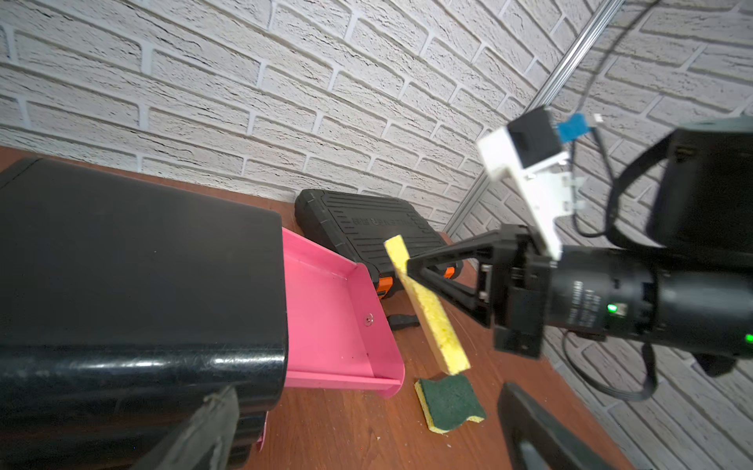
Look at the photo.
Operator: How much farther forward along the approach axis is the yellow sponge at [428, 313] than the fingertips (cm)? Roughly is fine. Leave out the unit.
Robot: 12
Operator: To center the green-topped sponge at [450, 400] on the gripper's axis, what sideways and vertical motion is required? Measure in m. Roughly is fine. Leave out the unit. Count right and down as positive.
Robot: [0.12, 0.30]
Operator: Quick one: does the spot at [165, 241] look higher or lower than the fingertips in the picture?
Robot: higher
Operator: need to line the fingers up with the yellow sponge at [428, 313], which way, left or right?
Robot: right
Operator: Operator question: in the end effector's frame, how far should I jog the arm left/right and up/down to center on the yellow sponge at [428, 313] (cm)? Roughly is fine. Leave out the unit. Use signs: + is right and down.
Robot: [5, 7]
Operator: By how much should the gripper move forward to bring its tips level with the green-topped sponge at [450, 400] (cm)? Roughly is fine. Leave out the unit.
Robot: 20
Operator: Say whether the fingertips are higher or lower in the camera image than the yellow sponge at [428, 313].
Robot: lower
